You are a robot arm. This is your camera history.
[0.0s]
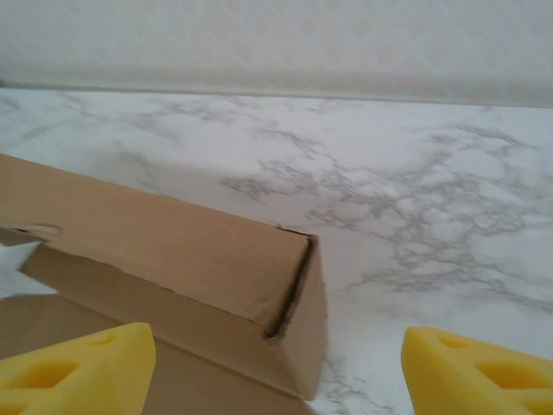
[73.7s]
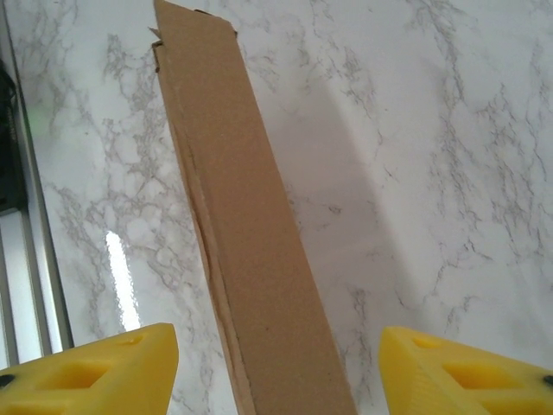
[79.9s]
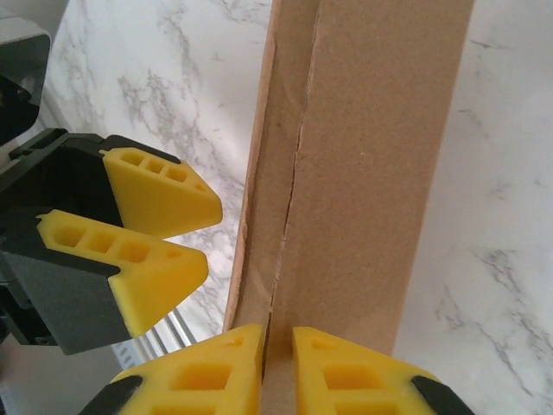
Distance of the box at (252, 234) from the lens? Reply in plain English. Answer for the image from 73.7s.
That's 0.158 m.
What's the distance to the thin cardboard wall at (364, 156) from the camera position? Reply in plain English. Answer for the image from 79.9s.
The camera is 0.109 m from the thin cardboard wall at (364, 156).
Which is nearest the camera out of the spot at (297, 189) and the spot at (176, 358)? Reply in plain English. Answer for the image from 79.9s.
The spot at (176, 358).
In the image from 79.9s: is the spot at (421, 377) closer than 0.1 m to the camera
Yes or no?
yes
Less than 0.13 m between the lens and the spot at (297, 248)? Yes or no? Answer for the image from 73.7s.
no
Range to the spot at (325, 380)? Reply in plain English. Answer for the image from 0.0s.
Somewhere near 0.266 m.
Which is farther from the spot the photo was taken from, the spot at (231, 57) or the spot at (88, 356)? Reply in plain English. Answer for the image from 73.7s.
The spot at (231, 57) is deeper.
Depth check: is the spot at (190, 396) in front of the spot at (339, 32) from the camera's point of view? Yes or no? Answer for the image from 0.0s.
yes
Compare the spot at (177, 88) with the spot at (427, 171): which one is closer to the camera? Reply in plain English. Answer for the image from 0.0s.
The nearer one is the spot at (427, 171).
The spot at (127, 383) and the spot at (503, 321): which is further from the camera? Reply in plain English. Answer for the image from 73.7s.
The spot at (503, 321) sits farther back.
